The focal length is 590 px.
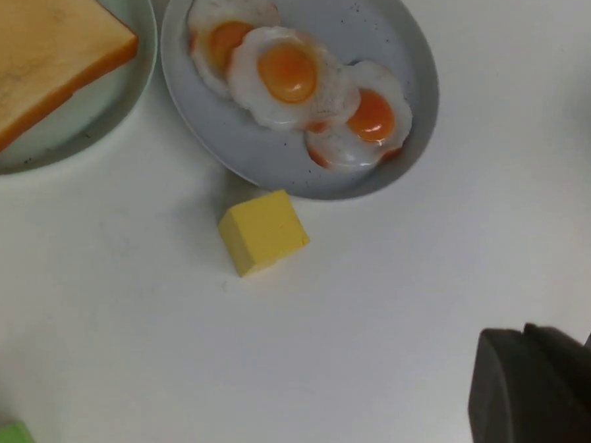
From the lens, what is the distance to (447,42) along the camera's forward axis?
452mm

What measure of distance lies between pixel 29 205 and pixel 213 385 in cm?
13.9

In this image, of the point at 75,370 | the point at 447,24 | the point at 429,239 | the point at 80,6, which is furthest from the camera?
the point at 447,24

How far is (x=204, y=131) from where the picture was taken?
0.360 m

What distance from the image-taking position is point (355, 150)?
0.386 m

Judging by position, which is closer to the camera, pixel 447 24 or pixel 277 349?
pixel 277 349

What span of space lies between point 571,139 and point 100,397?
381mm

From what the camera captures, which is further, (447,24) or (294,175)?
(447,24)

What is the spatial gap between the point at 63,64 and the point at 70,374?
168 millimetres

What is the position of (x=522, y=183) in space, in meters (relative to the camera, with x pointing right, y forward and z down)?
(0.164, 0.433, -0.028)

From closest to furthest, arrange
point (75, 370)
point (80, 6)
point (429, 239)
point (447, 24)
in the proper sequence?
1. point (75, 370)
2. point (80, 6)
3. point (429, 239)
4. point (447, 24)

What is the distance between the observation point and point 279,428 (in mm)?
327

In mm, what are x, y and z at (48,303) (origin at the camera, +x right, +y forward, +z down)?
(-129, 310, 43)

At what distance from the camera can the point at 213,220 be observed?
1.154 feet

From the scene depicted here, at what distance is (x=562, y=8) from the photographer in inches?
19.76

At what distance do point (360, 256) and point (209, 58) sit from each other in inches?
6.13

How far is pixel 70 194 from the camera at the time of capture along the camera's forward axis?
0.330m

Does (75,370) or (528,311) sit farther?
(528,311)

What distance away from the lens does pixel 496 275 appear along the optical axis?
1.321ft

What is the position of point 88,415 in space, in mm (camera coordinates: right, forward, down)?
(-104, 300, 98)

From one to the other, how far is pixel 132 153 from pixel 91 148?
2.9 cm

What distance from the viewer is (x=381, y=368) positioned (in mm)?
356

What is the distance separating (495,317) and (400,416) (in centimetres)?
9.5
